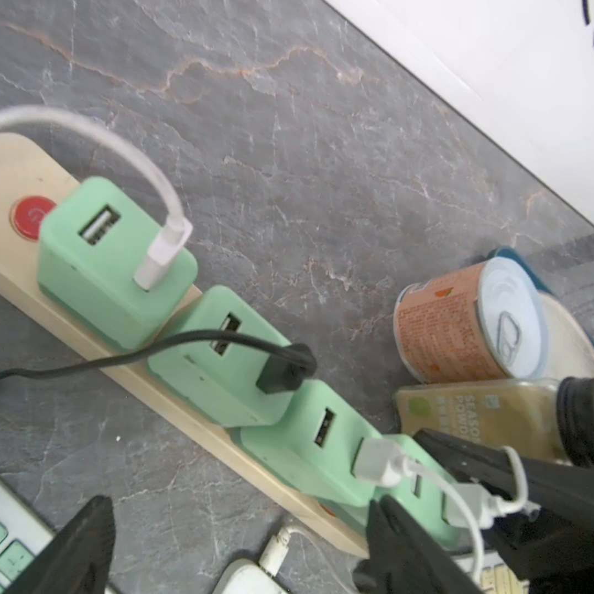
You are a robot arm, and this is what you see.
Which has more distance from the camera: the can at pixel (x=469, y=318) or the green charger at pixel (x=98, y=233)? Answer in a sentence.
The can is further away.
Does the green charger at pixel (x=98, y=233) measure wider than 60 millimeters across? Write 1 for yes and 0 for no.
0
